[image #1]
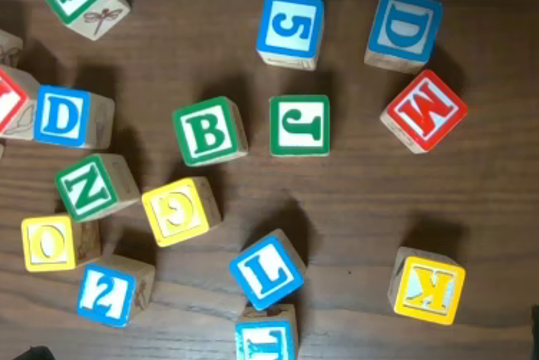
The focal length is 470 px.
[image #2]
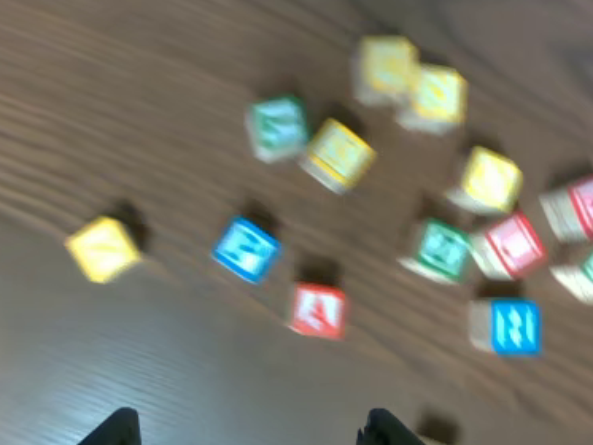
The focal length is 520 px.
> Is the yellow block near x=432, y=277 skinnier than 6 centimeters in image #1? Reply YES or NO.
YES
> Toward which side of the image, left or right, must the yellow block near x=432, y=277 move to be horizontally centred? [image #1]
left
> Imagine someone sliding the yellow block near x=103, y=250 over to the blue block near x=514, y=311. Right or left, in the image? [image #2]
right
